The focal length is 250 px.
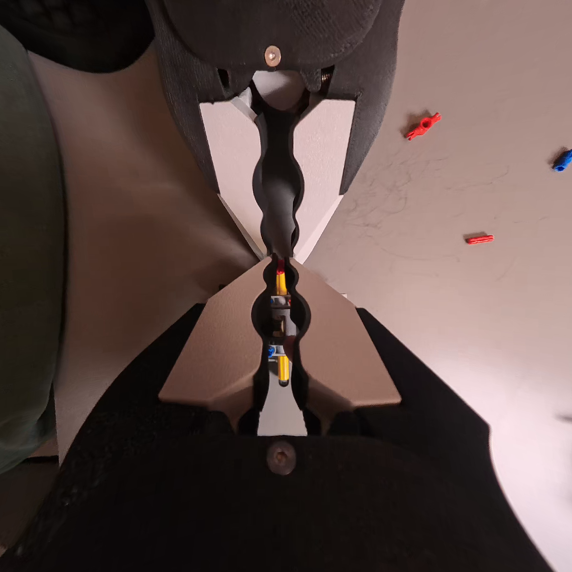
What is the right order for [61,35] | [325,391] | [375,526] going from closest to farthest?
[375,526] < [325,391] < [61,35]

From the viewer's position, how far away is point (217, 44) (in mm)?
88

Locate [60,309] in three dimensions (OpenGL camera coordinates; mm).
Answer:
(-160, -16, -177)

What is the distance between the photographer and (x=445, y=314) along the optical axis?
0.600ft

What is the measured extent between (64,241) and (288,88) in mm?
190

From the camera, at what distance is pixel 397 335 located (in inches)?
7.27

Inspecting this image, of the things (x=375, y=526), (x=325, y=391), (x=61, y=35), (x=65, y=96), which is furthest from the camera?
(x=65, y=96)

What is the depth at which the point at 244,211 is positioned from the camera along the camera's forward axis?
0.451ft

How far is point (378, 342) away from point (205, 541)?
0.063 meters

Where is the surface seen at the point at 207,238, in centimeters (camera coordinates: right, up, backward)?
(-5.7, 3.6, -18.4)

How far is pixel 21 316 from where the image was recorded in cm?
14.8

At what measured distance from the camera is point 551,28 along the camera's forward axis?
0.555ft

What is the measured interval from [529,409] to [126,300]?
1.002 feet

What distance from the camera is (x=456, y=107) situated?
6.84 inches

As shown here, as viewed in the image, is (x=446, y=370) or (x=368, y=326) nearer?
(x=368, y=326)

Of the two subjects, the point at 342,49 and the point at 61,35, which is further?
the point at 61,35

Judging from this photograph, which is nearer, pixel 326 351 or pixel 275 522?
pixel 275 522

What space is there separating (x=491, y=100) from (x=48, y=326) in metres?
0.338

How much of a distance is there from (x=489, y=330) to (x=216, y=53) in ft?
0.743

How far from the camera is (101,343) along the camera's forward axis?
18.9 centimetres

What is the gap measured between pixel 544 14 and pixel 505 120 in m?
0.073

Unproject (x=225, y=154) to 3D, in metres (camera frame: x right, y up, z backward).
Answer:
(-0.029, 0.063, -0.118)

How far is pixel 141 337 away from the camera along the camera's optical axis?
0.189 meters
